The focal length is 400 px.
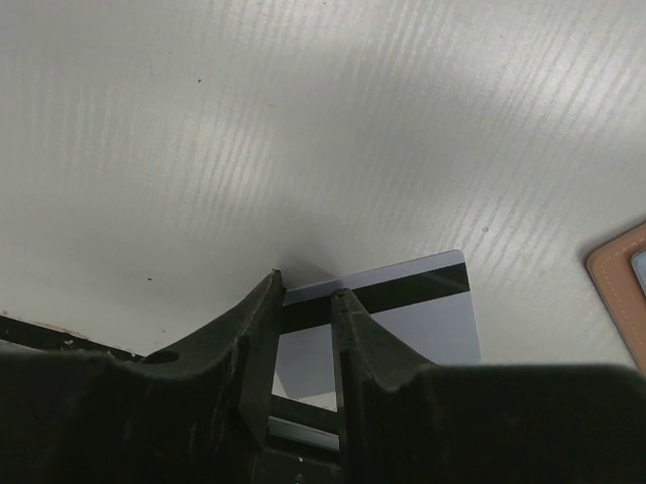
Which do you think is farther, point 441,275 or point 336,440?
point 336,440

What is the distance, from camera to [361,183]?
0.442 ft

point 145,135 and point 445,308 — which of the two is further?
point 445,308

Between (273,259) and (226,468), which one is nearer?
(226,468)

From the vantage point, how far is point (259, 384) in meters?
0.106

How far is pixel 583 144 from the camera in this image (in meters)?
0.126

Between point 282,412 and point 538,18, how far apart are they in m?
0.177

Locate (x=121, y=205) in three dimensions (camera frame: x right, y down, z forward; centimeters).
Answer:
(-7.3, -1.5, 14.1)

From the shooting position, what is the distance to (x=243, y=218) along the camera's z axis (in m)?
0.141

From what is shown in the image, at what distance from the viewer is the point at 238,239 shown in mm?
145

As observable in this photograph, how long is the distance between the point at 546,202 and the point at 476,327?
5.4 centimetres

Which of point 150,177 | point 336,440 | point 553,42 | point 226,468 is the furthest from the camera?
point 336,440

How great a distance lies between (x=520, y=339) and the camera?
0.158 m

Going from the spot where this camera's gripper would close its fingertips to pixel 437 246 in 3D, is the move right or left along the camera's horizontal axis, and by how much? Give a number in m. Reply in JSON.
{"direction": "right", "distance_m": 0.047}

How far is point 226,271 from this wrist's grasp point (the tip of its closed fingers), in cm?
3.3

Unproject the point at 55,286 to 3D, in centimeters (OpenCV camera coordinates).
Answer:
(-10.8, 1.6, 15.6)

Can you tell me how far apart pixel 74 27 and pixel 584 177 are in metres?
0.169

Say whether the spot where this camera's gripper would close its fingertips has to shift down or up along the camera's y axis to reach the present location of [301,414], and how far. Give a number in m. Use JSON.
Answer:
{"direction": "down", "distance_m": 0.058}

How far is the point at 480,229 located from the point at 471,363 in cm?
6.0

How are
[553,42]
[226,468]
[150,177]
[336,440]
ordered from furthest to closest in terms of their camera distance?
1. [336,440]
2. [150,177]
3. [553,42]
4. [226,468]

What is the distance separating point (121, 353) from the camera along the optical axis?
0.552ft

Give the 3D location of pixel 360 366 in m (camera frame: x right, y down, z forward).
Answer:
(0.007, 0.023, 0.075)

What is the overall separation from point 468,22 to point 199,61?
0.081 meters

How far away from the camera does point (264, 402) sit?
0.117m

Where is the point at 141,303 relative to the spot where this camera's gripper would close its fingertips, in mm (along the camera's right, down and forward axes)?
(-67, 4, 9)

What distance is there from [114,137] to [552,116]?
0.143 m

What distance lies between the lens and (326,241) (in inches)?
5.66
